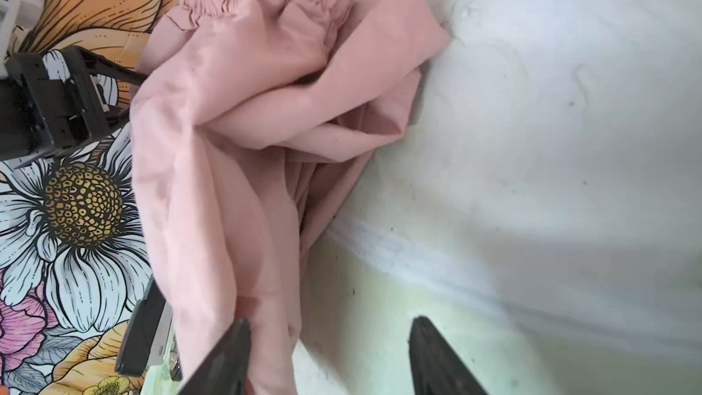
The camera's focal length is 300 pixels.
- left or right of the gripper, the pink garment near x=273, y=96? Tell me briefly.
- Left!
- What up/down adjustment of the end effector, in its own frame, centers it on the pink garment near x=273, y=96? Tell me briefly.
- Move 0.05 m up.
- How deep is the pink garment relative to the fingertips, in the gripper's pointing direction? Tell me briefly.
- 0.07 m along the approach axis.
